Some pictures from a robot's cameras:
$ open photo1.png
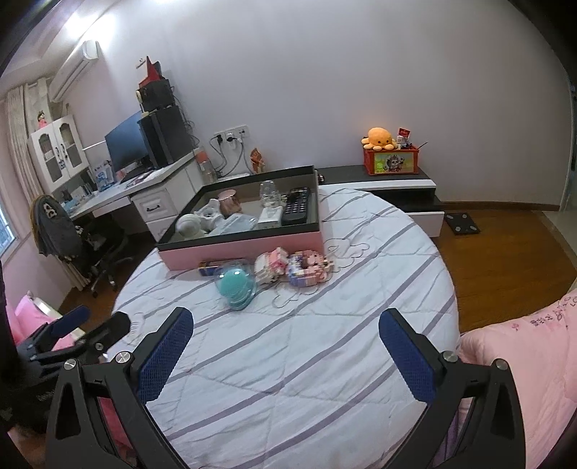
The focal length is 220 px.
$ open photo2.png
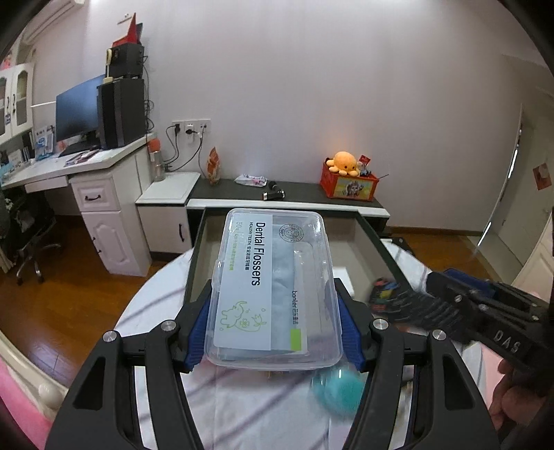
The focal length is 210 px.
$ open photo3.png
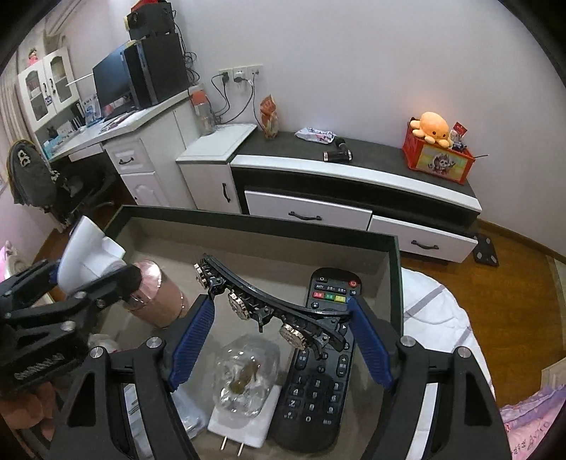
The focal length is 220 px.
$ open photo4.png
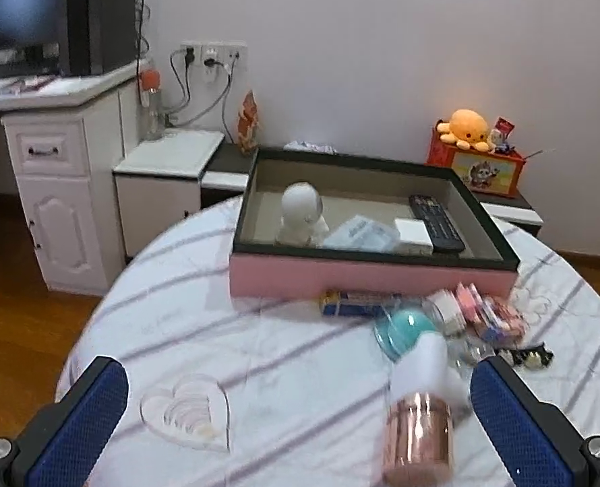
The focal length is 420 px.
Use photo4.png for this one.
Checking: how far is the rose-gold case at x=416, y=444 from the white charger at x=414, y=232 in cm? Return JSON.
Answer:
{"result_cm": 27.6}
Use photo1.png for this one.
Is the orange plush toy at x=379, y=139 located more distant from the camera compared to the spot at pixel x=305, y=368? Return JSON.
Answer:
{"result": true}
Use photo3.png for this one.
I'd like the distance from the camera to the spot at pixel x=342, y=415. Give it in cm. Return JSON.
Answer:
{"result_cm": 11.6}
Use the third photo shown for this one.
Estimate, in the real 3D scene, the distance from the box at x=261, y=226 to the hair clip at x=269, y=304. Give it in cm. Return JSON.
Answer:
{"result_cm": 8.8}
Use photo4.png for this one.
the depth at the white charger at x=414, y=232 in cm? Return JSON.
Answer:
{"result_cm": 46.1}
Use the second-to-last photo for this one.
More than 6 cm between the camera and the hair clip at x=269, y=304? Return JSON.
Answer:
{"result": true}
